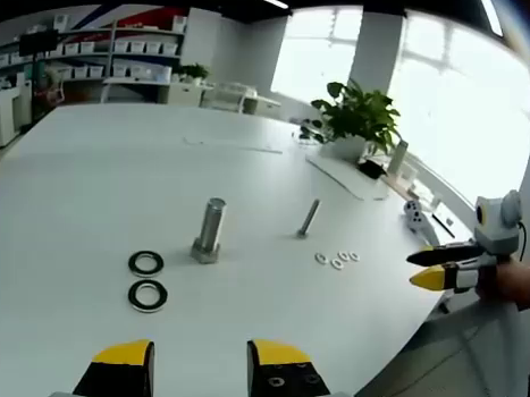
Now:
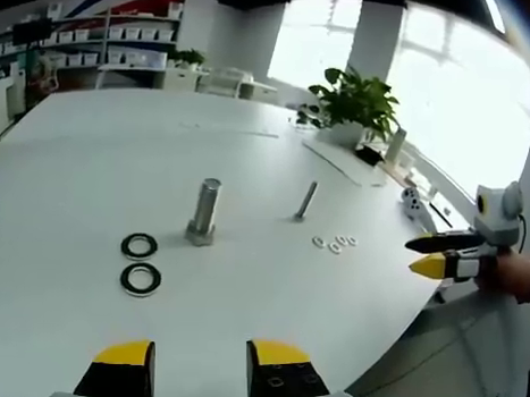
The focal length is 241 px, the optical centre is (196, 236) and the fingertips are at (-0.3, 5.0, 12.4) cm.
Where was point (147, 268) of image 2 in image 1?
[154, 285]
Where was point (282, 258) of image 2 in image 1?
[285, 274]
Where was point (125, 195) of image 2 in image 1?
[131, 212]
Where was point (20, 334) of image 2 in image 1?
[27, 345]
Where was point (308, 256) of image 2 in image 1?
[311, 273]
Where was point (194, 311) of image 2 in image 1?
[199, 326]
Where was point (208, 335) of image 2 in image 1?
[212, 348]
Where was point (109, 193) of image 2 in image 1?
[116, 210]
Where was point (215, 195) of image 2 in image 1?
[219, 215]
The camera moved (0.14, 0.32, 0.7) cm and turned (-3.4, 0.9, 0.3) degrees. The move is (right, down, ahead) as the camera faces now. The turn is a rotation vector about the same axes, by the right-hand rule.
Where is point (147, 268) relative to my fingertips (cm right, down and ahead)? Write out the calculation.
Same point in image 1: (154, 285)
Lens distortion: small
With the camera's turn undone = (154, 285) rotated by (3.4, -0.9, -0.3) degrees = (151, 271)
Parallax in x = 151 − 147 = 4 px, too small to triangulate
Depth ≈ 21.6 cm
Right of the camera ≈ -4.5 cm
Down from the camera ≈ 3.0 cm
Offset = (right, down, depth) − fingertips = (-4.5, 3.0, 21.6) − (-0.3, 5.0, 12.4) = (-4.2, -2.0, 9.2) cm
Would the fingertips close on that exact spot? no
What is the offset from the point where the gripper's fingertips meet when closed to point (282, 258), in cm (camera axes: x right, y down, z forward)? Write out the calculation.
Same point in image 1: (285, 274)
Lens distortion: small
With the camera's turn undone = (285, 274) rotated by (3.4, -0.9, -0.3) degrees = (280, 259)
Parallax in x = 280 − 282 = -2 px, too small to triangulate
Depth ≈ 25.8 cm
Right of the camera ≈ 9.5 cm
Down from the camera ≈ 2.4 cm
Offset = (right, down, depth) − fingertips = (9.5, 2.4, 25.8) − (-0.3, 5.0, 12.4) = (9.8, -2.6, 13.4) cm
Would the fingertips close on that exact spot? no
